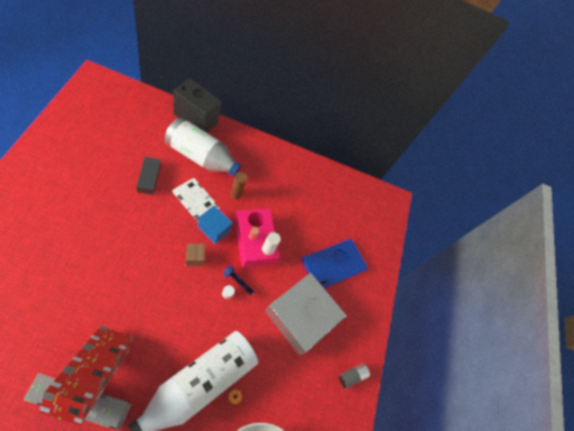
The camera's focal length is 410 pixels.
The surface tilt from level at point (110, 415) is 0°.
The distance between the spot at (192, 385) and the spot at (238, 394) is 88 millimetres.
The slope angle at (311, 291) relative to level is 0°.
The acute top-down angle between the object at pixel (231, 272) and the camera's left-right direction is 41°.
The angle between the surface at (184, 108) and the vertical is 0°.
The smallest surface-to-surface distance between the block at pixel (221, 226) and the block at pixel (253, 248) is 14 millimetres.
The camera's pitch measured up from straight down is 31°.
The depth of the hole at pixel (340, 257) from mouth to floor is 6 millimetres.
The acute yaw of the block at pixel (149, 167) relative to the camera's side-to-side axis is 87°.
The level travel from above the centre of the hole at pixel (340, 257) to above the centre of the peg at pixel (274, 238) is 156 millimetres.
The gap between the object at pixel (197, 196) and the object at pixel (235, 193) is 36 millimetres.
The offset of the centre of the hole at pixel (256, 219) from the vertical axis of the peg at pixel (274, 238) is 65 millimetres.
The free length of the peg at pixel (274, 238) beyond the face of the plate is 51 millimetres.
